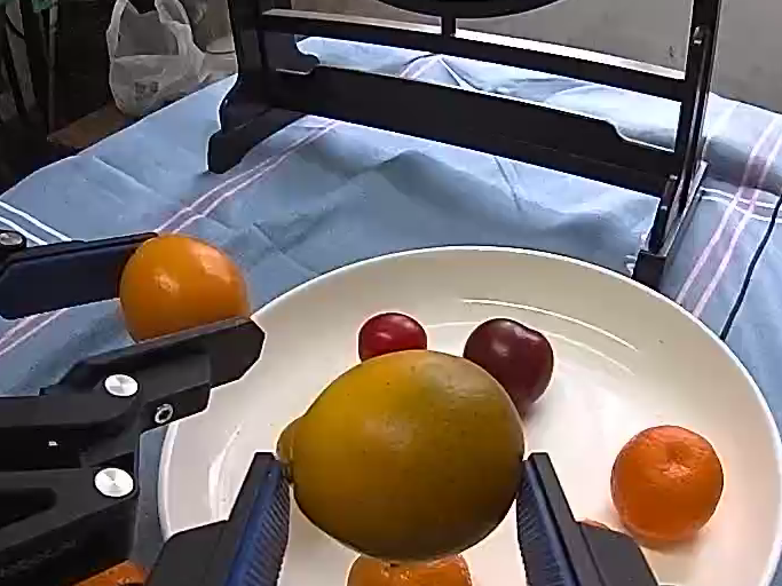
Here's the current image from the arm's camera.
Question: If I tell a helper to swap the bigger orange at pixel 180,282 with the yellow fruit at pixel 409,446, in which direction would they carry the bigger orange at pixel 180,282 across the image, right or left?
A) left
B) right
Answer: B) right

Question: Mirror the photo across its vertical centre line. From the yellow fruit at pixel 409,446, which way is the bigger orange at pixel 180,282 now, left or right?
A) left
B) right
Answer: B) right

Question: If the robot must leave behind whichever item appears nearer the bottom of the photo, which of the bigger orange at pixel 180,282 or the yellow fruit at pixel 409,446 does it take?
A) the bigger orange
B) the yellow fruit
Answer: A) the bigger orange

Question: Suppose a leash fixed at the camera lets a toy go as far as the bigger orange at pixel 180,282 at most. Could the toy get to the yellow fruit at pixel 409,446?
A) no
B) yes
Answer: B) yes

